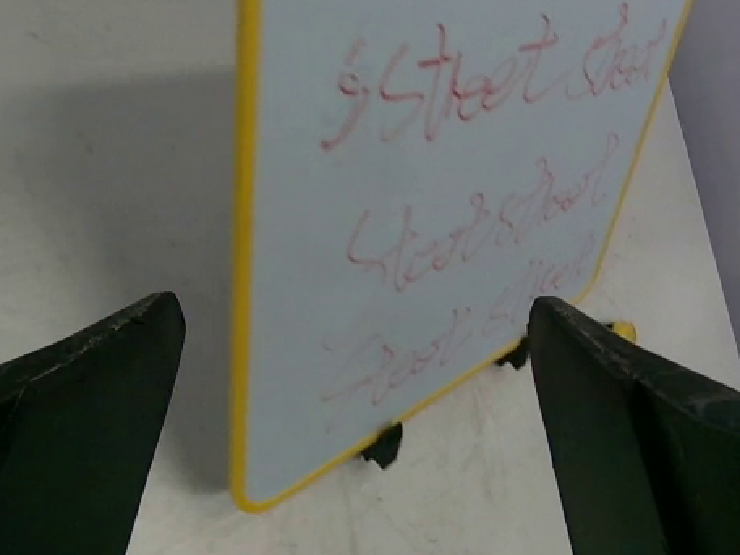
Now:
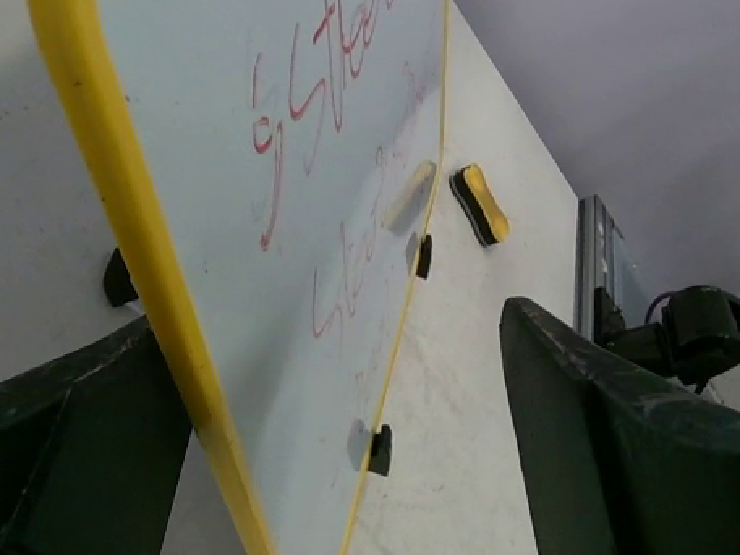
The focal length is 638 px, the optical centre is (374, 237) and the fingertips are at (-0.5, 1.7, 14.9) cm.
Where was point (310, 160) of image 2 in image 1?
[389, 134]
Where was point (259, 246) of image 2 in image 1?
[320, 143]
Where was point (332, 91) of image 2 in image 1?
[430, 110]
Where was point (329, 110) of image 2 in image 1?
[421, 119]
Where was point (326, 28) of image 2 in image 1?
[436, 66]
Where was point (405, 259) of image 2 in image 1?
[490, 326]
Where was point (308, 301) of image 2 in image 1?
[351, 225]
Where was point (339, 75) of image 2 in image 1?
[442, 104]
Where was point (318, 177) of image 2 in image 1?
[393, 151]
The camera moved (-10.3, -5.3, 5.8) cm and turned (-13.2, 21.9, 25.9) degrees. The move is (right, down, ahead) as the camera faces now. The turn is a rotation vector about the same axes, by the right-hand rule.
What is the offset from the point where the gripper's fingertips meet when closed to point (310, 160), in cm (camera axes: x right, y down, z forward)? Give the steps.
Same point in image 1: (389, 134)
Lens distortion: small
With the camera's turn undone = (389, 134) rotated by (13.2, -21.9, -25.9) degrees = (42, 27)
Parallax in x = 42 - 310 = -268 px
Pixels from centre = 42 - 374 = -332 px
Depth = (focal length × move right - pixels from centre × move ahead) / parallax = (638 × (-10.3) - (-332) × 5.8) / (-268) = (-6571.4 - (-1925.6)) / (-268) = -4645.8 / (-268) = 17.3 cm
Right of the camera = (x - centre x) × depth / focal length = (310 - 374) × 17.3 / 638 = -1.7 cm
Down from the camera = (y - centre y) × depth / focal length = (160 - 237) × 17.3 / 638 = -2.1 cm
From the fingertips = (right, down, depth) - fingertips = (-1.7, -2.1, 17.3) - (-0.5, 1.7, 14.9) = (-1.2, -3.8, 2.4) cm
Would closing now pinch that exact spot? no
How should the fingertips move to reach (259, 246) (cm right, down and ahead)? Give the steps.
Same point in image 1: (320, 143)
Lens distortion: small
With the camera's turn undone = (320, 143) rotated by (13.2, -21.9, -25.9) degrees = (-34, 68)
Parallax in x = -34 - 259 = -293 px
Pixels from centre = -34 - 374 = -408 px
Depth = (focal length × move right - pixels from centre × move ahead) / parallax = (638 × (-10.3) - (-408) × 5.8) / (-293) = (-6571.4 - (-2366.4)) / (-293) = -4205 / (-293) = 14.4 cm
Right of the camera = (x - centre x) × depth / focal length = (259 - 374) × 14.4 / 638 = -2.6 cm
Down from the camera = (y - centre y) × depth / focal length = (246 - 237) × 14.4 / 638 = 0.2 cm
From the fingertips = (right, down, depth) - fingertips = (-2.6, 0.2, 14.4) - (-0.5, 1.7, 14.9) = (-2.1, -1.5, -0.5) cm
Would closing now pinch that exact spot? maybe
